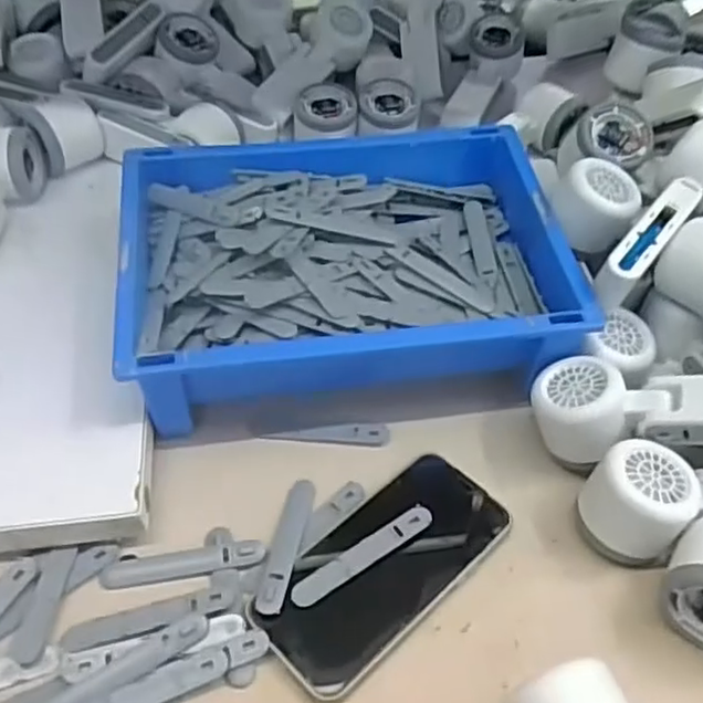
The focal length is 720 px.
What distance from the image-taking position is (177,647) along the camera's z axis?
39.3 centimetres

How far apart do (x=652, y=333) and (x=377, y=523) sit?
0.243 m

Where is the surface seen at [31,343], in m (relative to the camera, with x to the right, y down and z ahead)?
(-0.222, -0.006, 0.503)

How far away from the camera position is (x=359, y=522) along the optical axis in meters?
0.446

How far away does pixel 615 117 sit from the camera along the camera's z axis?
55.5 cm

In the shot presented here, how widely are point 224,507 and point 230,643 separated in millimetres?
90

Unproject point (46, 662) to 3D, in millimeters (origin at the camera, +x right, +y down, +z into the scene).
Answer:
(-167, 170, 396)

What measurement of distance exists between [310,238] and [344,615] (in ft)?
0.812

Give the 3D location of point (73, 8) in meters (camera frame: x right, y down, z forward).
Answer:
(-0.279, -0.344, 0.727)

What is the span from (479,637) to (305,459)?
15.8 centimetres

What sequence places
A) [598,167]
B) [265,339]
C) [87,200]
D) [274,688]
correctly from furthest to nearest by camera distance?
1. [87,200]
2. [598,167]
3. [265,339]
4. [274,688]

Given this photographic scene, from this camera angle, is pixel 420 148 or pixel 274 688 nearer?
pixel 274 688

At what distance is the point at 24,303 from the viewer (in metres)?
0.534

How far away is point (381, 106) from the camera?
0.670 meters

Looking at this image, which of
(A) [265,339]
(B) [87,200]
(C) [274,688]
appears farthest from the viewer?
(B) [87,200]

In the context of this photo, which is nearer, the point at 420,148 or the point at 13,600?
the point at 13,600

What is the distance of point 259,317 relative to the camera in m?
0.476

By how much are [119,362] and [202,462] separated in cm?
9.7

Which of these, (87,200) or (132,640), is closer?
(132,640)

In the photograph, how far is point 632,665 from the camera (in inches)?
15.70

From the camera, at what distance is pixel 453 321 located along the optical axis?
0.496 meters

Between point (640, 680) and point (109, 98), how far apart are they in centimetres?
61.5

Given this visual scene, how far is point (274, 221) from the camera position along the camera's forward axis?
0.497 m
